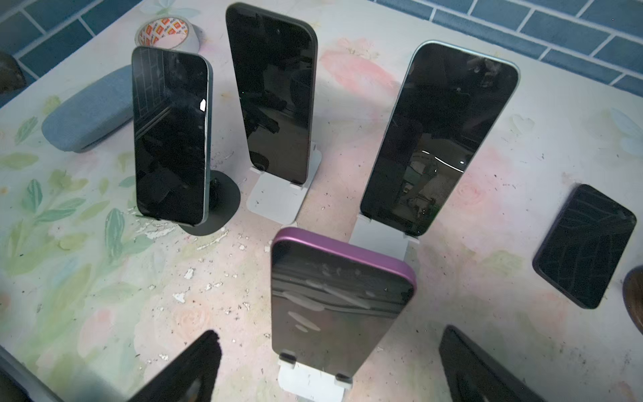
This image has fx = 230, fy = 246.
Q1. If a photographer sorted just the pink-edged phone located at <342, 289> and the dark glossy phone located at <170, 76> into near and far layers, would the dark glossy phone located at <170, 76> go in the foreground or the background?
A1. the background

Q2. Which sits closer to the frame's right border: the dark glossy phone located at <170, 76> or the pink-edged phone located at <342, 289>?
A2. the pink-edged phone

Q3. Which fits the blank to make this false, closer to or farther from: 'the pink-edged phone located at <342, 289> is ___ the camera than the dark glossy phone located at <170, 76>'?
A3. farther from

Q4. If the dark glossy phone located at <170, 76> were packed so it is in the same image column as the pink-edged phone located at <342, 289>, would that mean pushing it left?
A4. no

